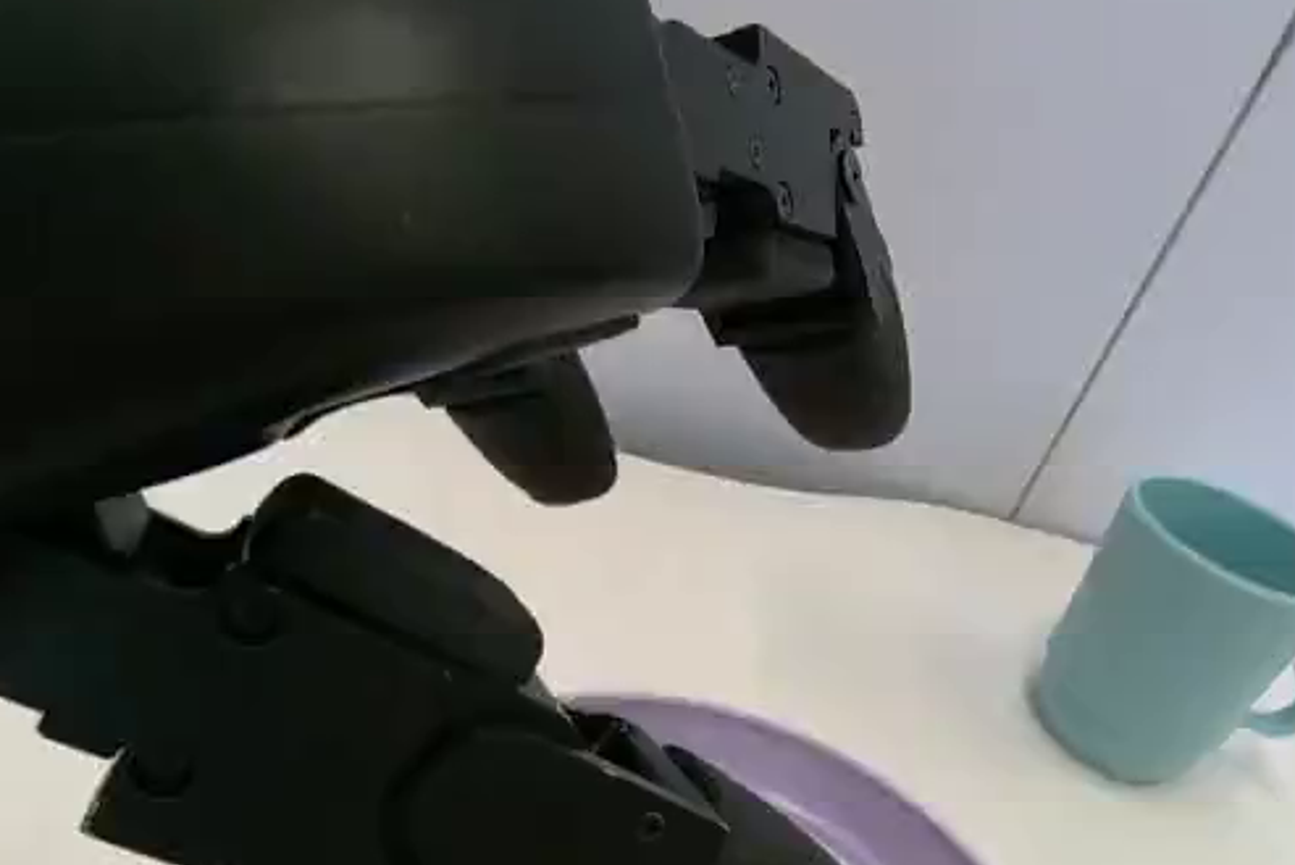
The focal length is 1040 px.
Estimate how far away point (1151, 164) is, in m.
0.408
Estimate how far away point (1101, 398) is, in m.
0.484
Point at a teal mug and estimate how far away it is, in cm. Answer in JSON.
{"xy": [1204, 595], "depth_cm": 33.8}
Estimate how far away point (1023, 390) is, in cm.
48.3
